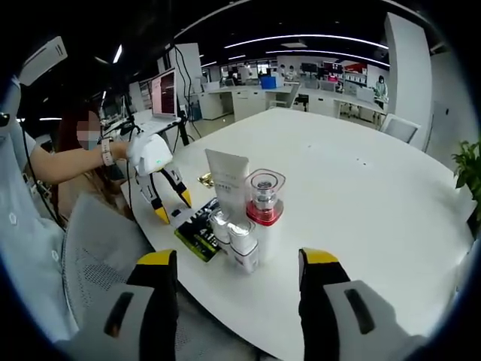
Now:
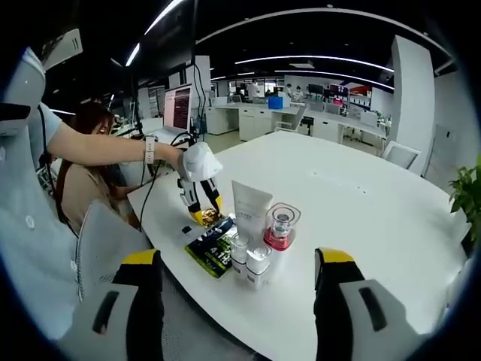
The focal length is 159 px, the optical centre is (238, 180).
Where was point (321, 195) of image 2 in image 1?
[318, 168]
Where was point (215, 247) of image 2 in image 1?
[204, 229]
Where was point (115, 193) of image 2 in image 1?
[110, 187]
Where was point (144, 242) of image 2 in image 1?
[136, 231]
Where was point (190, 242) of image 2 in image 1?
[179, 225]
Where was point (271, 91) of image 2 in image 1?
[264, 72]
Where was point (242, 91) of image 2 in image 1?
[235, 74]
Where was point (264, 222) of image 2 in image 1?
[243, 193]
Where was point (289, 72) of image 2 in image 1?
[281, 52]
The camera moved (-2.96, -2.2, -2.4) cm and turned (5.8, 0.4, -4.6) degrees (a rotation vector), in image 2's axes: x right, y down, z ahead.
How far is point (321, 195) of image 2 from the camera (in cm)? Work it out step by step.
Same point in image 1: (318, 168)
Lens distortion: too large to triangulate
Depth: about 46.9 cm
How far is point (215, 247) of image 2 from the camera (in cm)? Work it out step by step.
Same point in image 1: (204, 229)
Lens distortion: too large to triangulate
Depth: about 32.1 cm
